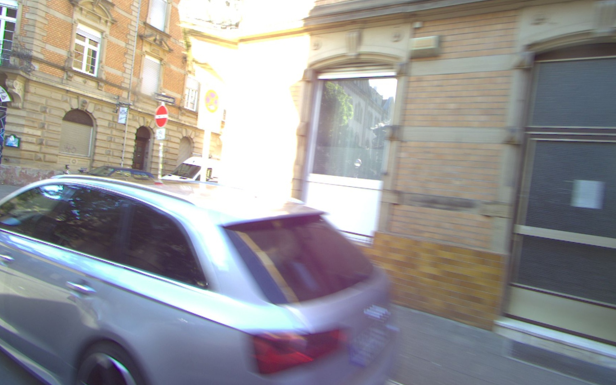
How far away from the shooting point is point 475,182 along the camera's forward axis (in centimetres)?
456

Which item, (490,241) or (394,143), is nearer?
(490,241)

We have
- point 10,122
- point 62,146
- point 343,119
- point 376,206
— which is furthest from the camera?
point 62,146

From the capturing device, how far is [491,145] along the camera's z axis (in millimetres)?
4501

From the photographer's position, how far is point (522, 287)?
441 cm

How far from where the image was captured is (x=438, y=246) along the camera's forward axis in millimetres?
4629

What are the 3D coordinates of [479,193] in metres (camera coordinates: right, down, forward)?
(2.16, 0.01, 4.54)

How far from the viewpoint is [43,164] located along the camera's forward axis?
1563 centimetres

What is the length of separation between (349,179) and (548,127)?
9.21 ft

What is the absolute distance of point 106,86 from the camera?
699 inches

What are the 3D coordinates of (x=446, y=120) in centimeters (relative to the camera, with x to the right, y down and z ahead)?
(184, -92, 480)

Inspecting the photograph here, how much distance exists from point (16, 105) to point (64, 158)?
2.82 metres

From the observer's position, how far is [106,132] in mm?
17915

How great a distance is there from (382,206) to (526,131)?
198 centimetres

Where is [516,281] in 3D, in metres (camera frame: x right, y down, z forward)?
(2.56, 1.06, 4.42)

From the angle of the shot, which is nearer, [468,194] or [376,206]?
[468,194]

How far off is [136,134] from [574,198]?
67.2 feet

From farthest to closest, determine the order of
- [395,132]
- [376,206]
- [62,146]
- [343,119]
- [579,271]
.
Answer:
[62,146]
[343,119]
[376,206]
[395,132]
[579,271]

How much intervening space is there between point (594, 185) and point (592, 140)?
497 mm

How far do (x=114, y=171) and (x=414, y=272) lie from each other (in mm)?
14256

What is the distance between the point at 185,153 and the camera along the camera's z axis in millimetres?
23029

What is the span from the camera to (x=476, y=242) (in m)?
4.53

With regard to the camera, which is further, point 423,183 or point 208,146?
point 208,146
